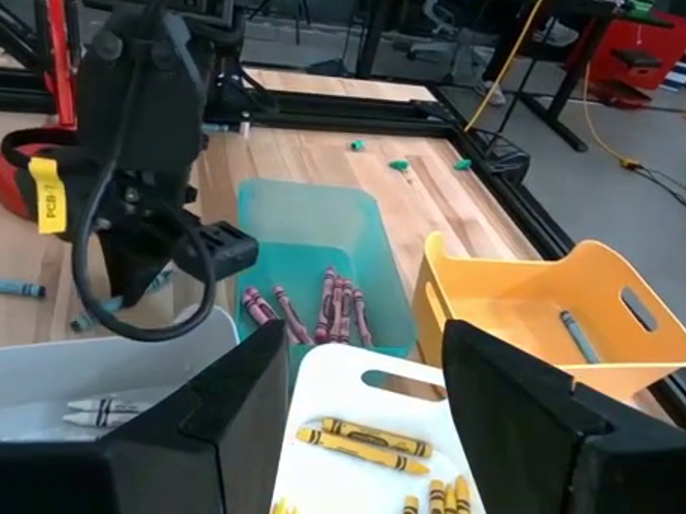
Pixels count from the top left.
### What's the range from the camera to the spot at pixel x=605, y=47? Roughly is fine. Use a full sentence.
Relative to the camera, the spot at pixel x=605, y=47 sits at a depth of 345 centimetres.

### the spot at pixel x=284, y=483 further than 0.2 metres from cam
Yes.

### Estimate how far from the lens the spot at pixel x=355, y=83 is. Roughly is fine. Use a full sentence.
The estimated depth of the spot at pixel x=355, y=83 from the camera is 80 centimetres.

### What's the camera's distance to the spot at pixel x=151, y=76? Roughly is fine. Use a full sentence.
The estimated depth of the spot at pixel x=151, y=76 from the camera is 23 centimetres.

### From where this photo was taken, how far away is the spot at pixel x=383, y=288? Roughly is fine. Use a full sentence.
The z-distance from the camera to the spot at pixel x=383, y=288 is 41 centimetres.

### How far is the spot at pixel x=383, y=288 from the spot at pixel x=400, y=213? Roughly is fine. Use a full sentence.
Between the spot at pixel x=383, y=288 and the spot at pixel x=400, y=213, the distance is 18 centimetres.

